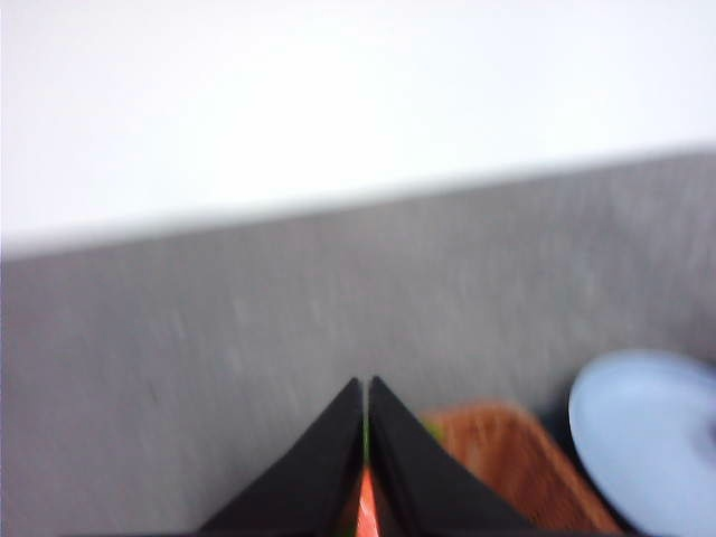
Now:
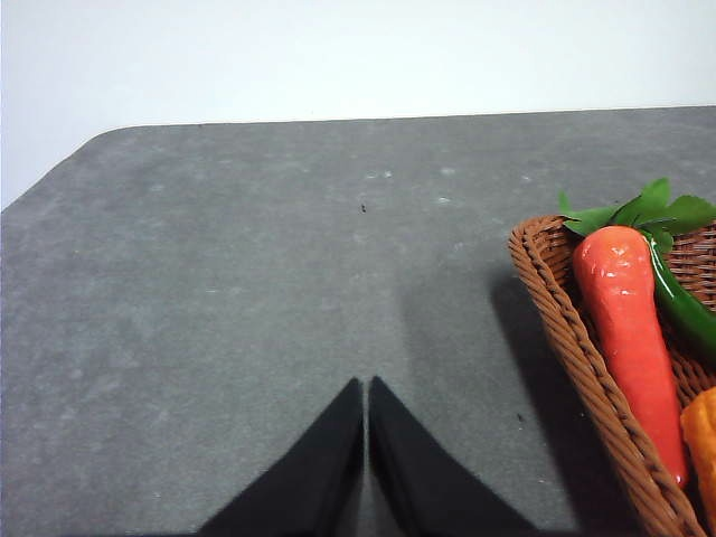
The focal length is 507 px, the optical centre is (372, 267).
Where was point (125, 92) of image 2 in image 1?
out of view
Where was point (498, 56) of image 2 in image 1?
[287, 168]
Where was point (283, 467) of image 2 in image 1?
on the gripper
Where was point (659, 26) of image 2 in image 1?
[427, 133]
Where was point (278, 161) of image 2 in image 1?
[56, 318]
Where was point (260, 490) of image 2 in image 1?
on the gripper
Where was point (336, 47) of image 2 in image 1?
[113, 172]
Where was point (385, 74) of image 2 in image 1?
[173, 192]
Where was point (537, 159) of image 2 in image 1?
[329, 284]
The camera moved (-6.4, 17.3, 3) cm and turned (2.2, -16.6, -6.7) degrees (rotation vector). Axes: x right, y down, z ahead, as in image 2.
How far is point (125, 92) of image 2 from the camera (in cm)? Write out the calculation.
In image 1: out of view, so can't triangulate
Depth by eye ≈ 69.4 cm
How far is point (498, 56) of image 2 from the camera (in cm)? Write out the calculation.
In image 1: (287, 168)
Lens distortion: small
Without the rotation = (287, 168) rotated by (-2.2, 16.6, 6.7) degrees = (446, 188)
Disparity in y = 188 - 56 = 132 px
Pixels from centre = 188 - 267 = -79 px
Depth = (focal length · move down - pixels from centre · move ahead) / disparity = (507 · 17.3 - (-79) · 3) / 132 = (8771.1 - (-237)) / 132 = 9008.1 / 132 = 68.2 cm
